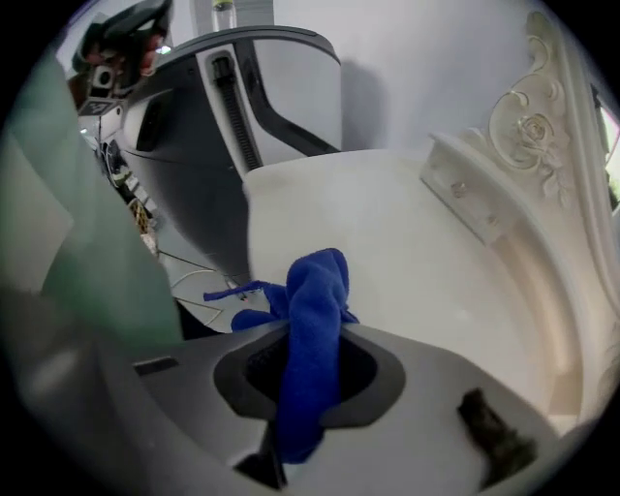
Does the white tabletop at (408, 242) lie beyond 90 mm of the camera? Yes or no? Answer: Yes.
